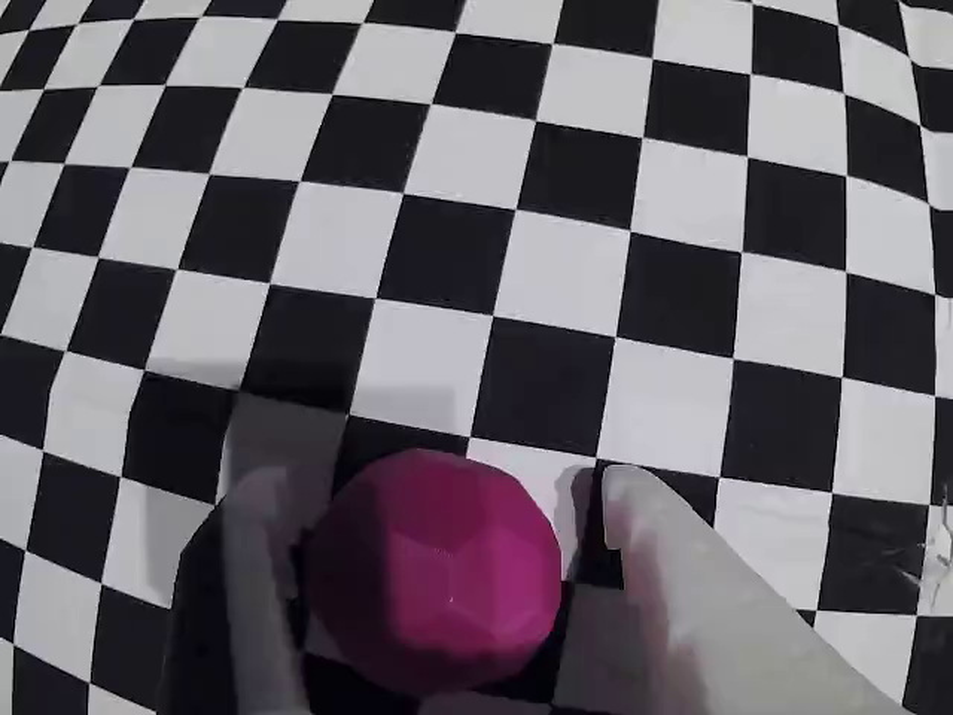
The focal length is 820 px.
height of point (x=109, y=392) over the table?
around 0 mm

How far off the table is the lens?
around 127 mm

